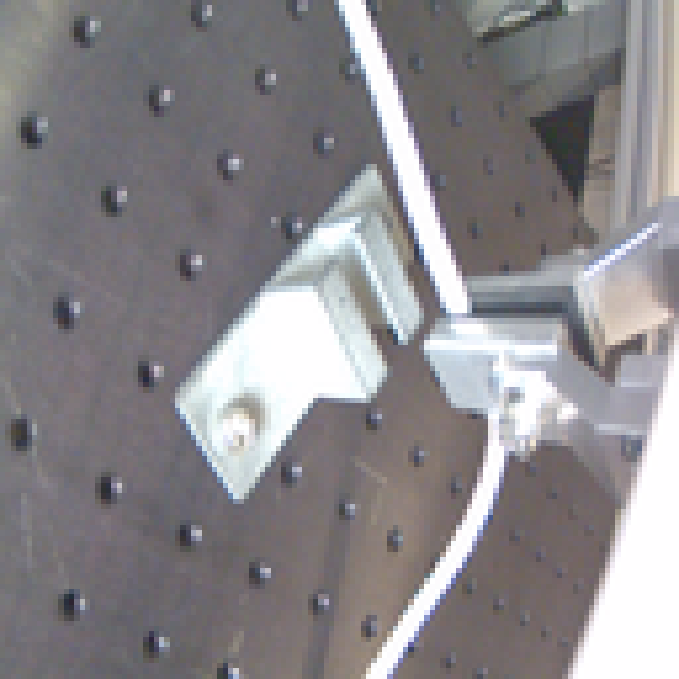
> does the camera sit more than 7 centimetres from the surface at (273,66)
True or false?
true
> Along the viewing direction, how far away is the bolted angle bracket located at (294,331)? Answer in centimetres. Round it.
15 centimetres
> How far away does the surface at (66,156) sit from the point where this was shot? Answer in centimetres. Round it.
12 centimetres
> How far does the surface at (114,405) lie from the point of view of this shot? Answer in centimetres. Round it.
13 centimetres
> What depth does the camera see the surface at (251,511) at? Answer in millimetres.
155 millimetres
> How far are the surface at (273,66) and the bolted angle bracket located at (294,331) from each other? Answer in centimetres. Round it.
6 centimetres
